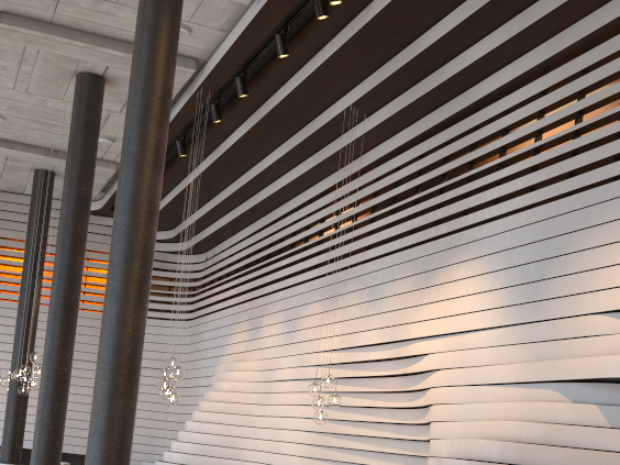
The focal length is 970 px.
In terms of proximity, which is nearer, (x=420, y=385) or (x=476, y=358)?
(x=476, y=358)

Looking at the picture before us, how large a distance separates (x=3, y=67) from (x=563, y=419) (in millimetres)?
8751

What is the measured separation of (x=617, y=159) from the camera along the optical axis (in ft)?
26.4

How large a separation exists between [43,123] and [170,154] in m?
2.06

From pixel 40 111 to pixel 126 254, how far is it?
759 cm

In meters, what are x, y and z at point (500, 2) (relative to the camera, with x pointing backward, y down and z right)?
(-8.97, -1.94, 1.64)

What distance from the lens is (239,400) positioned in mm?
15323

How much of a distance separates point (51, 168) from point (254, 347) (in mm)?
5119

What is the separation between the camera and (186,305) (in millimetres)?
20806

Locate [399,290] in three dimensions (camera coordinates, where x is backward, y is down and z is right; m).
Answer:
(-11.11, 0.66, 1.02)

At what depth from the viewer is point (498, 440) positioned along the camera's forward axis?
7940 millimetres

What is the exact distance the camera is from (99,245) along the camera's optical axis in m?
20.7

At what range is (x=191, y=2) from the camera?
10.9 meters

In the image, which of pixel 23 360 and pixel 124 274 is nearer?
pixel 124 274

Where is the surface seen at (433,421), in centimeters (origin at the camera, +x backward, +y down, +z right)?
(-993, 194, 129)

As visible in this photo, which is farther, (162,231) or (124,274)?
(162,231)

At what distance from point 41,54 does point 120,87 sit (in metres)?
1.20

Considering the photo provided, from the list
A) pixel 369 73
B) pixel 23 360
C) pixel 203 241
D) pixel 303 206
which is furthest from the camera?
pixel 203 241

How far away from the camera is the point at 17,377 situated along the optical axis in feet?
43.5

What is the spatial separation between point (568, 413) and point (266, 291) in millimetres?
8509

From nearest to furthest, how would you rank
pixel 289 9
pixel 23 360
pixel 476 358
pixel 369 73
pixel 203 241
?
pixel 476 358, pixel 289 9, pixel 369 73, pixel 23 360, pixel 203 241

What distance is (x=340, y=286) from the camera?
1278 centimetres

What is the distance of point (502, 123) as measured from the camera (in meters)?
9.83
